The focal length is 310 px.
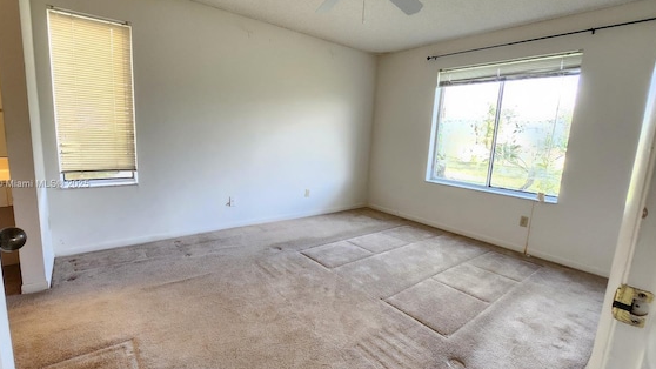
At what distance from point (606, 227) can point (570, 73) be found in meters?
1.56

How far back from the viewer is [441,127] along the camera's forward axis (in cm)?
437

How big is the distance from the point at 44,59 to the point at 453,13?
374 centimetres

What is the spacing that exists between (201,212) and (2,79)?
204cm

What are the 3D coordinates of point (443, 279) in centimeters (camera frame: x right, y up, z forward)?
(102, -84, 281)

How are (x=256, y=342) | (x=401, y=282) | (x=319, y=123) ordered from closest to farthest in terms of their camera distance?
(x=256, y=342) → (x=401, y=282) → (x=319, y=123)

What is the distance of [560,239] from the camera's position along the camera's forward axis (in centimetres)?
338

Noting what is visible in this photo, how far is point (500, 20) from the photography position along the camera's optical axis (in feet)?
11.0

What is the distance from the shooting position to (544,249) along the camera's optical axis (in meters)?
3.48

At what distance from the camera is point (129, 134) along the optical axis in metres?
2.99

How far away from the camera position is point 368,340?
6.33 feet

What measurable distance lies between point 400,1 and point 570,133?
2.30m

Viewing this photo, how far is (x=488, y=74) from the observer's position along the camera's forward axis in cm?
382

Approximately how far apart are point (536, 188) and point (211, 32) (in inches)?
157

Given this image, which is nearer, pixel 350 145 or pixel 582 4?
pixel 582 4

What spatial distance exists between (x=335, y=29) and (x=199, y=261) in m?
3.12

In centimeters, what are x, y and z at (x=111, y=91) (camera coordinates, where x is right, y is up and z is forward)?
(-205, 88, 284)

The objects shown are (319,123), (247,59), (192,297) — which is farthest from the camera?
(319,123)

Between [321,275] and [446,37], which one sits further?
[446,37]

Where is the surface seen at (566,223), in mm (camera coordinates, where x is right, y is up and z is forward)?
(2470, -411, 3341)

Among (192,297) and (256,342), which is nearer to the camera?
(256,342)

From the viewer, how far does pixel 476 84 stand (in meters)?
3.96

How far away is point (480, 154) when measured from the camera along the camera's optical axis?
4.04m
